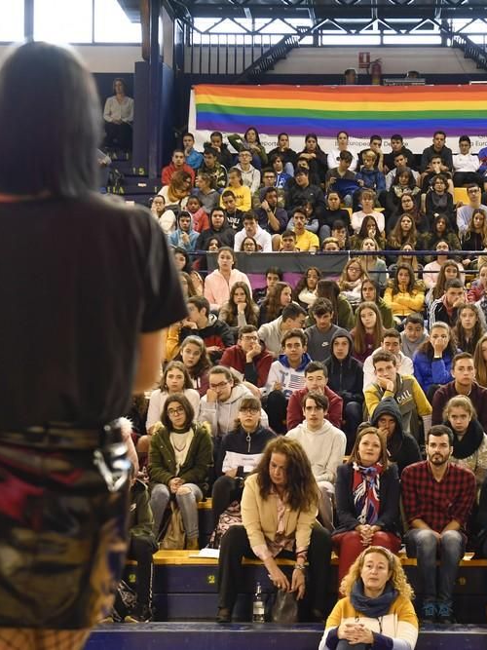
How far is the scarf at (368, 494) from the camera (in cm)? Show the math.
Edge pixels: (367, 466), (365, 524)
Actual size ≈ 36.2 cm
Apparent size = sqrt((367 - 365)^2 + (524 - 466)^2) = 58 px
Focal length ≈ 1110 px
Distance from the camera = focal length * actual size / apparent size = 1110 * 36.2 / 58 = 692.8 cm
